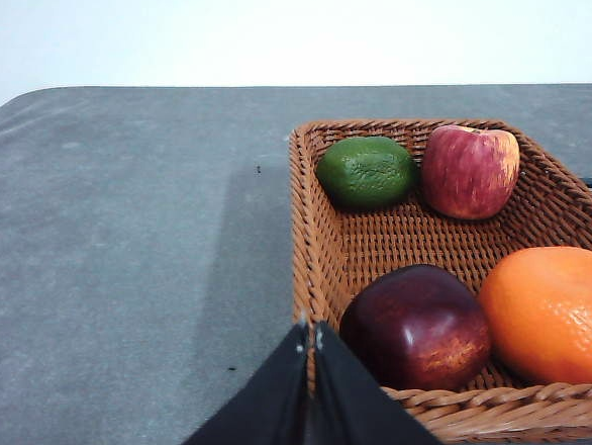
estimated depth of the orange: 7.9 inches
depth of the dark red fruit at (415, 327): 7.7 inches
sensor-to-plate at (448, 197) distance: plate not found
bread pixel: bread not found
